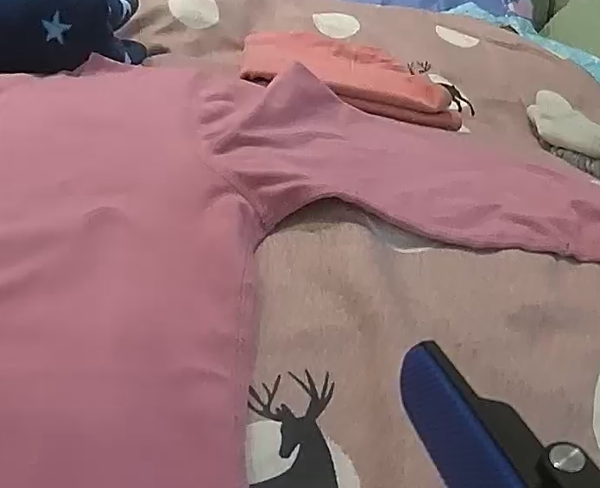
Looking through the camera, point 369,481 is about 197 millimetres away.
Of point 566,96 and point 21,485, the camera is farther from point 566,96.
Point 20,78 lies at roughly 377 millimetres from the camera.
